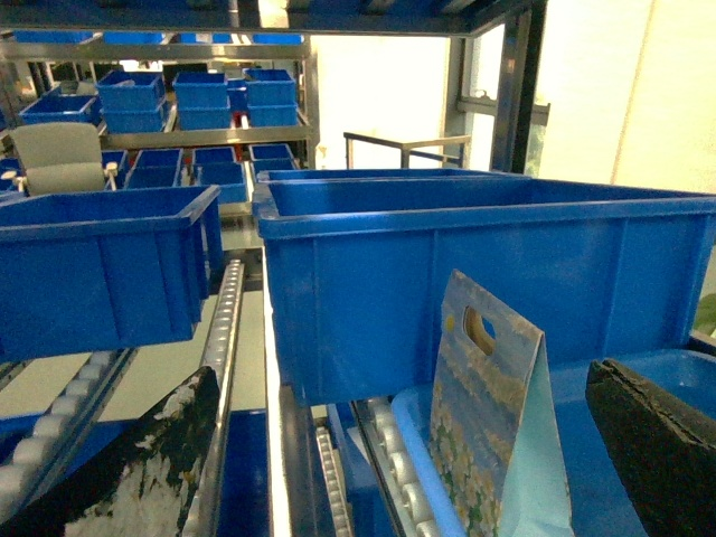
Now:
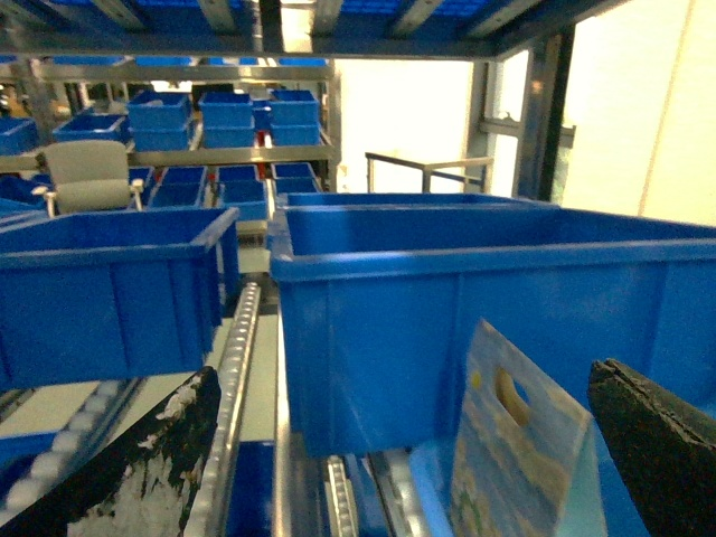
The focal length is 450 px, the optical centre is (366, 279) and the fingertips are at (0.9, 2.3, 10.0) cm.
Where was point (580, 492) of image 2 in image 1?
[535, 401]
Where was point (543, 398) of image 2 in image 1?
[506, 326]
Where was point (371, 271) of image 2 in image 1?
[354, 228]
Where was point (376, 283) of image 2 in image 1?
[358, 241]
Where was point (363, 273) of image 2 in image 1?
[345, 231]
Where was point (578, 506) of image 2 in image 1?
[533, 409]
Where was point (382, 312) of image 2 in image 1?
[363, 267]
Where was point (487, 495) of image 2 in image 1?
[460, 422]
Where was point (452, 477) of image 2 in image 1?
[431, 415]
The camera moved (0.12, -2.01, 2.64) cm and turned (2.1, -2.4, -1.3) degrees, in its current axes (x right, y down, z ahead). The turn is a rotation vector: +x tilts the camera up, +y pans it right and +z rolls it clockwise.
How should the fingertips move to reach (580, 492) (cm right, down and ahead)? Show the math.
Match in image 1: (535, 401)
Lens distortion: small
Without the rotation = (535, 401) rotated by (-2.1, 2.4, 1.3) degrees = (556, 425)
Disparity in y = 425 - 492 = -67 px
Pixels from centre = 425 - 279 = 146 px
Depth = (focal length · move down - pixels from centre · move ahead) / disparity = (450 · (-2.01) - 146 · 2.64) / (-67) = (-904.5 - 385.44) / (-67) = -1289.94 / (-67) = 19.3 cm
Right of the camera ≈ 9.3 cm
Down from the camera ≈ 9.3 cm
Offset = (right, down, depth) - fingertips = (9.3, 9.3, 19.3) - (0.9, 2.3, 10.0) = (8.4, 7.0, 9.3) cm
Between the fingers? no
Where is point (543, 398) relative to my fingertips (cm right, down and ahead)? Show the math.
Match in image 1: (506, 326)
Lens distortion: small
Without the rotation = (506, 326) rotated by (-2.1, 2.4, 1.3) degrees = (526, 347)
Disparity in y = 347 - 398 = -51 px
Pixels from centre = 347 - 279 = 68 px
Depth = (focal length · move down - pixels from centre · move ahead) / disparity = (450 · (-2.01) - 68 · 2.64) / (-51) = (-904.5 - 179.52) / (-51) = -1084.02 / (-51) = 21.3 cm
Right of the camera = (x - centre x) · depth / focal length = (543 - 366) · 21.3 / 450 = 8.4 cm
Down from the camera = (y - centre y) · depth / focal length = (398 - 279) · 21.3 / 450 = 5.6 cm
Offset = (right, down, depth) - fingertips = (8.4, 5.6, 21.3) - (0.9, 2.3, 10.0) = (7.5, 3.3, 11.3) cm
Between the fingers? no
